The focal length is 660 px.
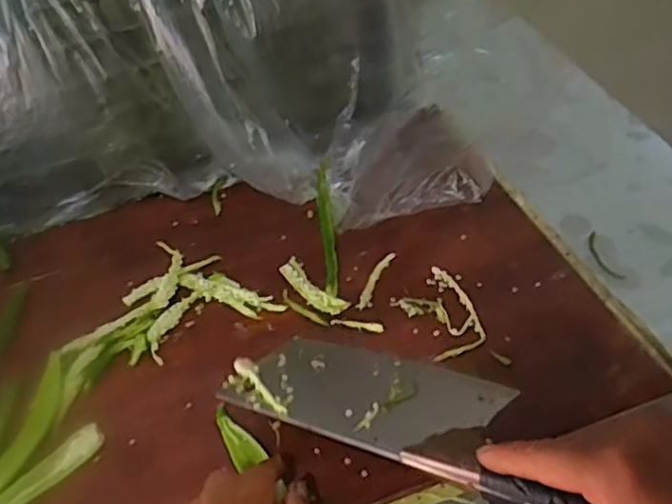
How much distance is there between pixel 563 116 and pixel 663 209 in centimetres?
15.7

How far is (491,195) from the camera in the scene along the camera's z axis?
0.618 meters

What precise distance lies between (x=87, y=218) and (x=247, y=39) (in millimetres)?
263

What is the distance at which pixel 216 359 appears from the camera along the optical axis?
0.519m

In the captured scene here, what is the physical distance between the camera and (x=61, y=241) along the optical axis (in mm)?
646

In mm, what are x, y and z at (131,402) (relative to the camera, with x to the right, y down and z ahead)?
(-155, 114, 502)

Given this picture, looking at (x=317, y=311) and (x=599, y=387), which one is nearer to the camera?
(x=599, y=387)

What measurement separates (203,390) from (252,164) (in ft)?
0.683

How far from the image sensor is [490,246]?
574 mm

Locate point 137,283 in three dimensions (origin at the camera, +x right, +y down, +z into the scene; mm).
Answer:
(-178, 28, 588)

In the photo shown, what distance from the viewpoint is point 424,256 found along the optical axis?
57.4 cm

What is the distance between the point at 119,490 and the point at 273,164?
0.973 feet

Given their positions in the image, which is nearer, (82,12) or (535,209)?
(82,12)

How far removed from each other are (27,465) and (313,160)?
360 millimetres

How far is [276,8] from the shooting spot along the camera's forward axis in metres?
0.525

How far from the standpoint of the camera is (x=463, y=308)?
0.526 meters

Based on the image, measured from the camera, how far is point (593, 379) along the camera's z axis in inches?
18.31

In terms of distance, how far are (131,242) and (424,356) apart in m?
0.304

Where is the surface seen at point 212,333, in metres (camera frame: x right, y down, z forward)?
(-0.101, 0.066, 0.537)

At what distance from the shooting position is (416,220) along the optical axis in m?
0.612

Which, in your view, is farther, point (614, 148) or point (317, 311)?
point (614, 148)

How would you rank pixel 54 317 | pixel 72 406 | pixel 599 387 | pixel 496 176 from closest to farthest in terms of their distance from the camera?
pixel 599 387
pixel 72 406
pixel 54 317
pixel 496 176

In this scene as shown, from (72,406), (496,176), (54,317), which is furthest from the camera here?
(496,176)
